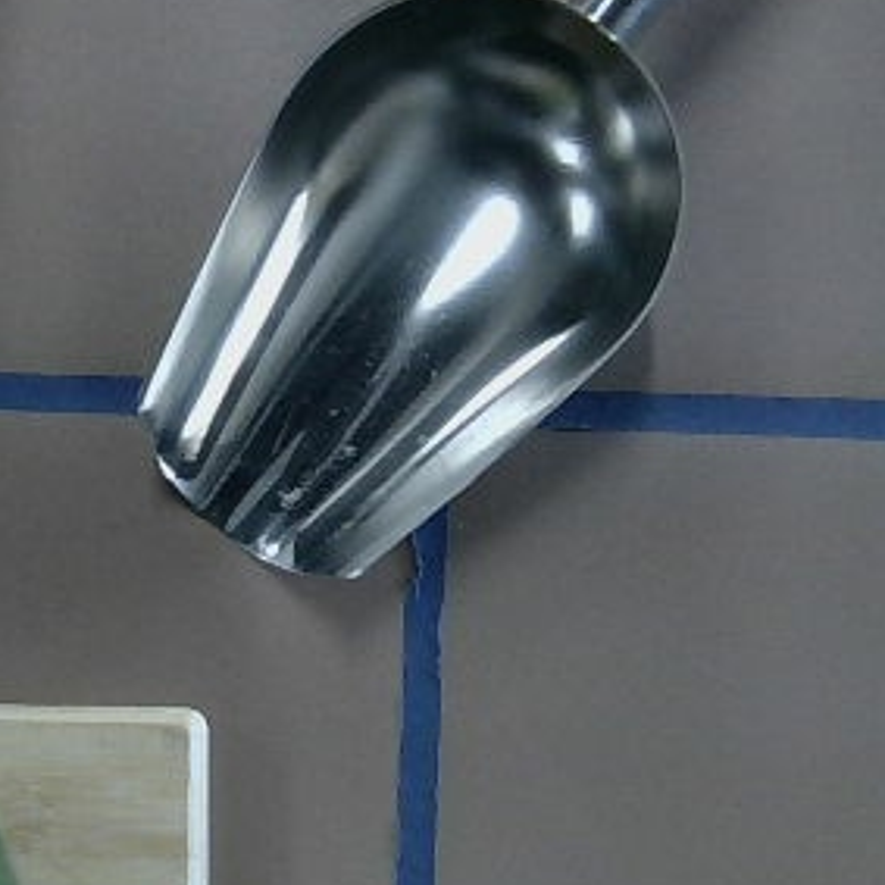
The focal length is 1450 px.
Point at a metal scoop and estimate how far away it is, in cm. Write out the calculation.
Location: (451, 220)
Endpoints: (355, 25), (676, 205)
Size in pixels = √((676 − 355)² + (205 − 25)²) = 368 px
Physical size ≈ 8.5 cm
Distance = focal length × physical size / size in pixels = 1450 × 8.5 / 368 = 33.5 cm
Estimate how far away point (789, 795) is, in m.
0.359
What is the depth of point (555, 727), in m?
0.365
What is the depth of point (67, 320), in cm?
38.3
